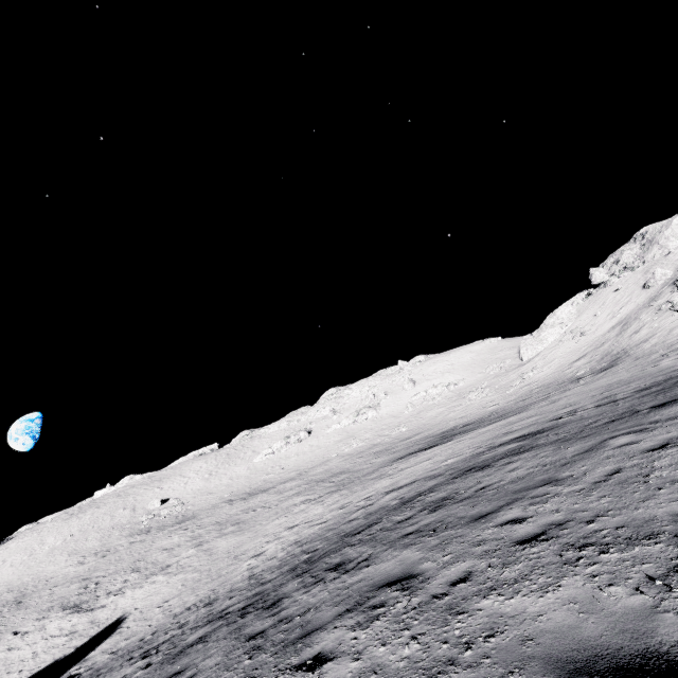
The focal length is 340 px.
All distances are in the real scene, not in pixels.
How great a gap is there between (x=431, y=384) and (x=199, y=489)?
48.4 m

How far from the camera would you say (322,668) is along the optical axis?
4379 mm

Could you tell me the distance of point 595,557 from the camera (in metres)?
4.14

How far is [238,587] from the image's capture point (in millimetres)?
15688

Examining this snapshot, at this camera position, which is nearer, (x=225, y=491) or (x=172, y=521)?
(x=172, y=521)

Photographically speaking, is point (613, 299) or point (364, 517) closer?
point (364, 517)

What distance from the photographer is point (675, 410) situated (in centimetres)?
949

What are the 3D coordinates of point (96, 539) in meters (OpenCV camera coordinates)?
(-36.60, 30.35, 51.25)

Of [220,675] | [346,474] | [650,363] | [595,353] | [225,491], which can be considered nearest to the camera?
[220,675]

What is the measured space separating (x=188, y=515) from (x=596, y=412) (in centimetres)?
5560

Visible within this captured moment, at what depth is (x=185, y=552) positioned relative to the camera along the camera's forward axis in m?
33.2

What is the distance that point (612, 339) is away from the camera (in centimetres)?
4053

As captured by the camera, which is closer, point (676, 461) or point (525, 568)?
point (525, 568)

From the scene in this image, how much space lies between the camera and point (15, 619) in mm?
30797

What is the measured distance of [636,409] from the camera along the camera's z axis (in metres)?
11.6

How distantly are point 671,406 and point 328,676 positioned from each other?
39.1ft

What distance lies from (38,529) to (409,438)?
71574 millimetres

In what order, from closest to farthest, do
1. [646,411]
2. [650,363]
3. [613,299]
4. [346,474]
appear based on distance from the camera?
[646,411] < [650,363] < [346,474] < [613,299]

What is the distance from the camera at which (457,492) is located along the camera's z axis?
1110 centimetres

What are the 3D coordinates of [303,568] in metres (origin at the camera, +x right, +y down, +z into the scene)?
(-1.20, 7.78, 11.49)

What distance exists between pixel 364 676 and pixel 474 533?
3533 millimetres

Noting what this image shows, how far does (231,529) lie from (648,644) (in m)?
38.6

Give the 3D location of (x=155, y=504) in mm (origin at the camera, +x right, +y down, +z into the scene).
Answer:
(-31447, 28366, 58000)
